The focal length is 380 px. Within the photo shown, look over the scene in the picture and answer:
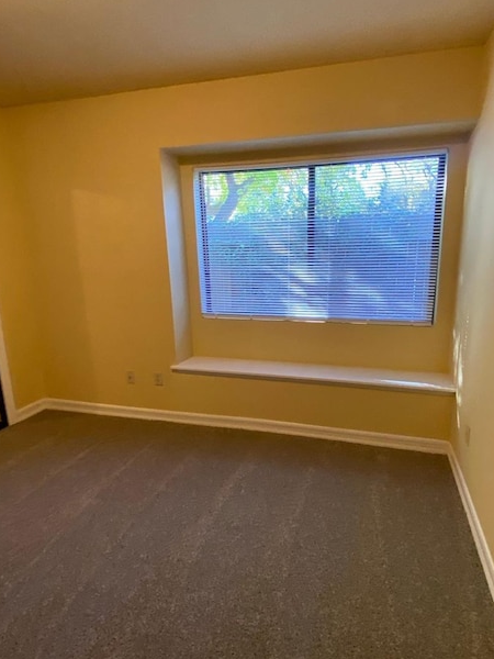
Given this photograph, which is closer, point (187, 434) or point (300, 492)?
point (300, 492)

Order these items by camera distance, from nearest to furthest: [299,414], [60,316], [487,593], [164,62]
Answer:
1. [487,593]
2. [164,62]
3. [299,414]
4. [60,316]

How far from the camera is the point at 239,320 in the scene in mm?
3339

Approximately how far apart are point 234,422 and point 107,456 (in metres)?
0.98

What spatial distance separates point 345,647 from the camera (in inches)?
54.2

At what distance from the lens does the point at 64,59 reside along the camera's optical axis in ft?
7.96

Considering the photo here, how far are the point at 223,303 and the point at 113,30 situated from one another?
194cm

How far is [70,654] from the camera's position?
1449 millimetres

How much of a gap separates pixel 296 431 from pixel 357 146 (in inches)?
86.4

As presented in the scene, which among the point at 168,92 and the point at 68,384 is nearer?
the point at 168,92

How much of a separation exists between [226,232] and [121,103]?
1204mm

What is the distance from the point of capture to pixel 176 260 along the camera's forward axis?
3204 mm

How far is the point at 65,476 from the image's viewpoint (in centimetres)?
263

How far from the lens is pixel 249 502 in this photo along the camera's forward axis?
2.23 m

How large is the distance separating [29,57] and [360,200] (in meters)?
2.29

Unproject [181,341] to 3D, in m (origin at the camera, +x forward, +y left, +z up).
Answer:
(3.34, 0.55, -0.10)

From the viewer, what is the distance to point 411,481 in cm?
231

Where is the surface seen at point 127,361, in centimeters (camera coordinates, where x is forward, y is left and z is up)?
(343, 103, -28)

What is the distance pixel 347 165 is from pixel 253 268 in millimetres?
1074

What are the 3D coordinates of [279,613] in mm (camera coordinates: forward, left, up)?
(1534, -138, -1155)

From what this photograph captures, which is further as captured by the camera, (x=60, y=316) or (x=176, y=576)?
(x=60, y=316)

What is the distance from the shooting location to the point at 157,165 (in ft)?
9.78

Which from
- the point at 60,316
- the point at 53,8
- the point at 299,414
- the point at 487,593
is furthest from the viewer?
the point at 60,316
